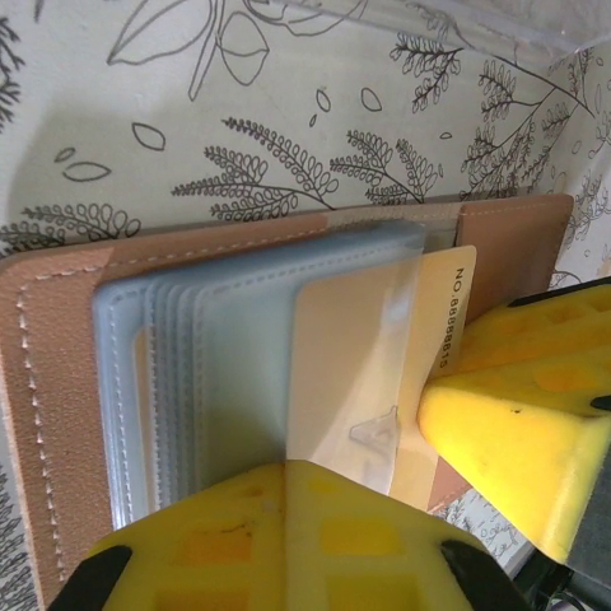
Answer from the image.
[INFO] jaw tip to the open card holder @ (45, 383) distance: 49 millimetres.
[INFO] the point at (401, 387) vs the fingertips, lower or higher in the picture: Higher.
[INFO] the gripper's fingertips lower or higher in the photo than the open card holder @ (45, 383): Lower.
